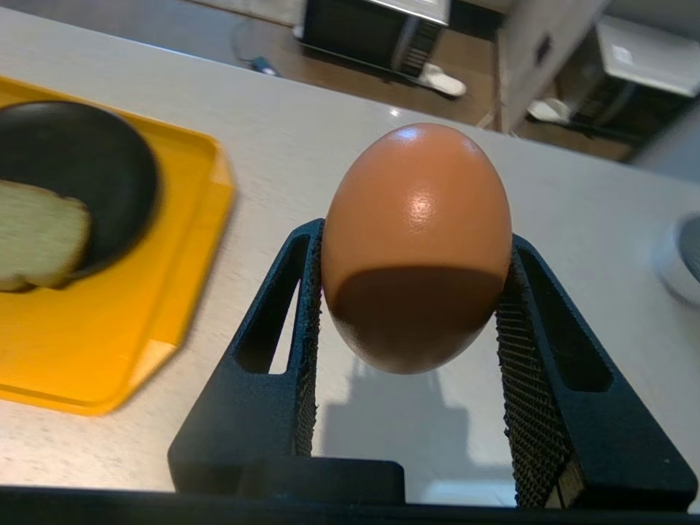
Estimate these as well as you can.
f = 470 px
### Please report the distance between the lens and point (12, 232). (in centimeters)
Approx. 39 centimeters

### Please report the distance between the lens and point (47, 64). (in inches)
Approx. 21 inches

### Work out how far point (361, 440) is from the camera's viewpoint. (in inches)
Approx. 16 inches

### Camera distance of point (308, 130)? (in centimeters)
Approx. 55 centimeters

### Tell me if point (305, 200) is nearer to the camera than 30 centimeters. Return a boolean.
False

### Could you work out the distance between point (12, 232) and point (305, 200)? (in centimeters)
Approx. 26 centimeters

